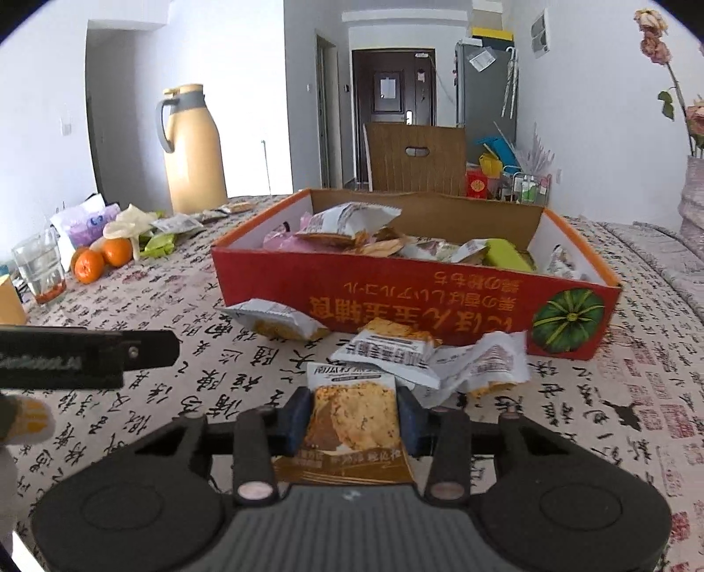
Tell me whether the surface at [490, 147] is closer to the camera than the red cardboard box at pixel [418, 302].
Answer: no
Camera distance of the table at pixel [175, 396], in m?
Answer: Its depth is about 0.206 m.
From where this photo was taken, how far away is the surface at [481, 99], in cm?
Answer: Approximately 228.6 cm.
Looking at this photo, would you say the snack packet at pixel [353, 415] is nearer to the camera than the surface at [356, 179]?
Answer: yes
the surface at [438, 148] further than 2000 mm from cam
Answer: no
